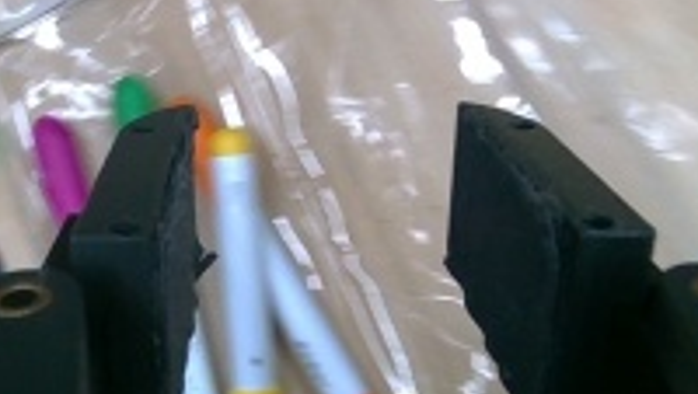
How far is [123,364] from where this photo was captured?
75 millimetres

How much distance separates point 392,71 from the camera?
0.984 ft

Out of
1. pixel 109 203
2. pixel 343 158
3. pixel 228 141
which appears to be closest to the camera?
pixel 109 203

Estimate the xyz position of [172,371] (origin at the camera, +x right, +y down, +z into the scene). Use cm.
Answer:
(-1.8, 1.8, 7.9)

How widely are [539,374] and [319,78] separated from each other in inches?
8.93

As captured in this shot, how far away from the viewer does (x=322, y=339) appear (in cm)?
27.6

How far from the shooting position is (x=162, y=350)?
0.076 m

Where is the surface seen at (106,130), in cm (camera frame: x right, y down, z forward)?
(-9.5, -2.6, 28.7)

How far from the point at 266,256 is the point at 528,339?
0.647 feet

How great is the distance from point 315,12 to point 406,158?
6.9 centimetres

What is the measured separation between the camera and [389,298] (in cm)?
29.1

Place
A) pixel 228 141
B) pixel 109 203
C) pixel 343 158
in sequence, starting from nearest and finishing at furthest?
pixel 109 203 → pixel 228 141 → pixel 343 158

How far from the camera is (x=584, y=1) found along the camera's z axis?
31.1 centimetres

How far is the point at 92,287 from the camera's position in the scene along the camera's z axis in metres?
0.073

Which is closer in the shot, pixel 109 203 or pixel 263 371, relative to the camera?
pixel 109 203

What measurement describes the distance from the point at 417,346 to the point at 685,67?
0.501 ft

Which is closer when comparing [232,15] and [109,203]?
[109,203]

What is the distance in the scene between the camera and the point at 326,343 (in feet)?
0.904

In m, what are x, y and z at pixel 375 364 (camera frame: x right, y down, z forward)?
(0.008, 0.060, 0.288)

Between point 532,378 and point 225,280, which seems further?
point 225,280

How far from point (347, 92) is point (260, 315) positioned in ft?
0.300

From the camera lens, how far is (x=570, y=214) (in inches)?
3.04

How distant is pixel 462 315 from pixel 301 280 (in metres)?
0.061
